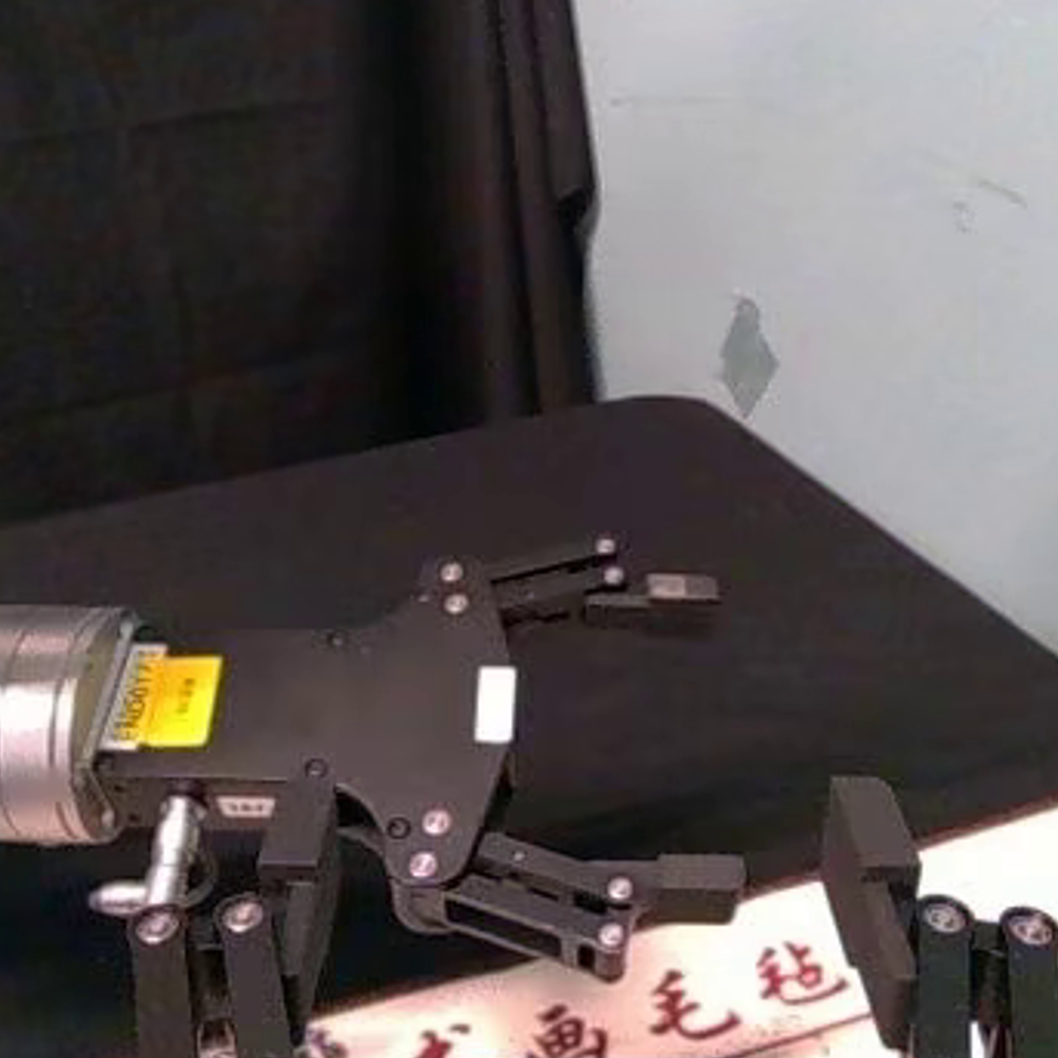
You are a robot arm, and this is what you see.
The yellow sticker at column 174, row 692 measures 2cm across.
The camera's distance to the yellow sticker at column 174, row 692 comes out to 29cm.
